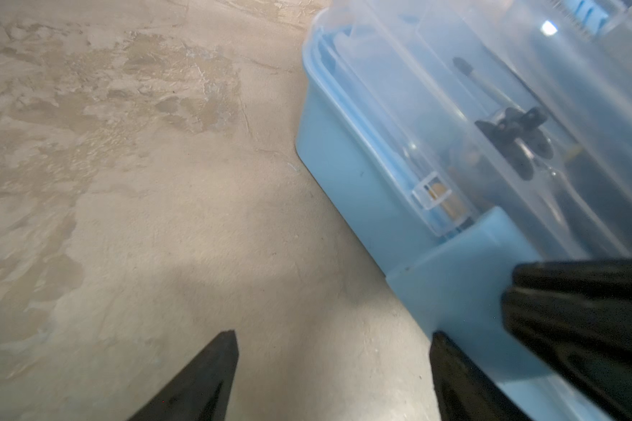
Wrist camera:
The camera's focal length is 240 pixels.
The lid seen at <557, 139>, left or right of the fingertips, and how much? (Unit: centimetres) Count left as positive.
-7.8
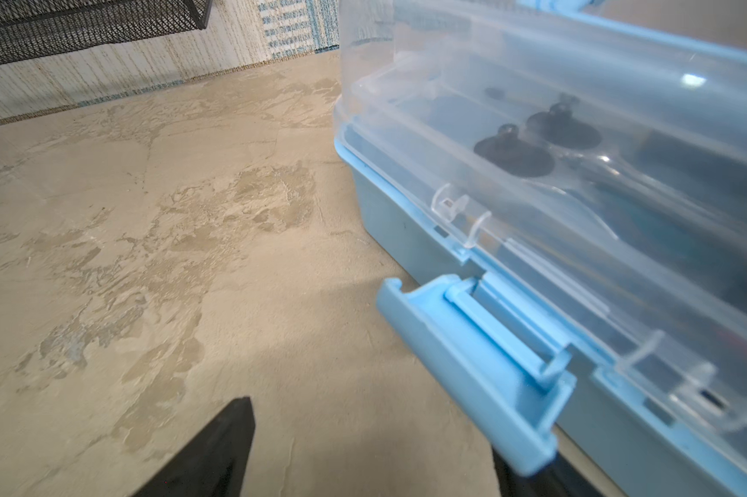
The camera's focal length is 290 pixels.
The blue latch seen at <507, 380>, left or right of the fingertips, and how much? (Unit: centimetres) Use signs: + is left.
-4.3
